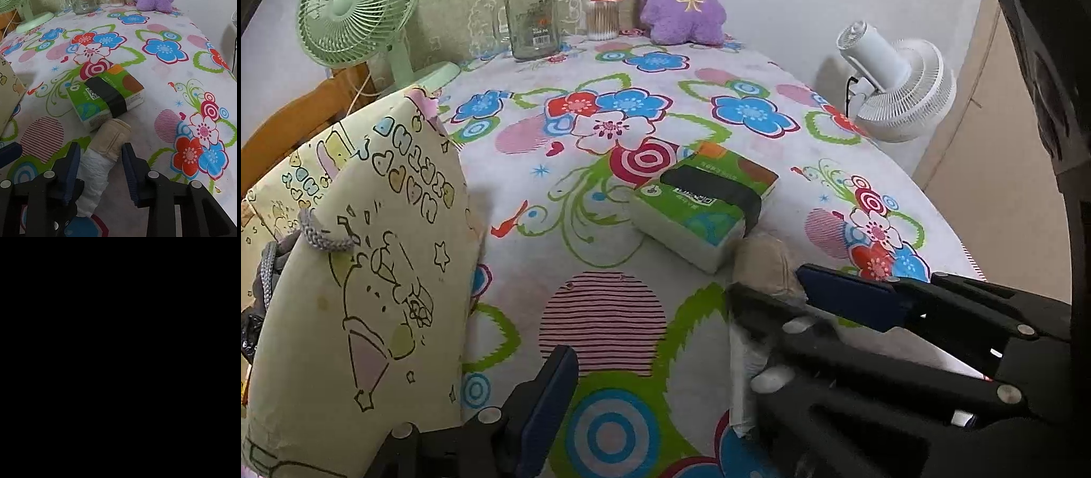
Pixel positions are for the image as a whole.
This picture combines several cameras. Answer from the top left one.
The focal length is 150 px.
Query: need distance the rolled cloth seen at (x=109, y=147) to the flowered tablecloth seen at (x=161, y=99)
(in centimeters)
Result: 9
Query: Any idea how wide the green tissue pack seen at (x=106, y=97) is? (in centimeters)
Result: 7
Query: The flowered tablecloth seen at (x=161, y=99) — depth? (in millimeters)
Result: 159
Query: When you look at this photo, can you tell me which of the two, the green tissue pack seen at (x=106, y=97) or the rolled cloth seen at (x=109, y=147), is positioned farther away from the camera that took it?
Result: green tissue pack
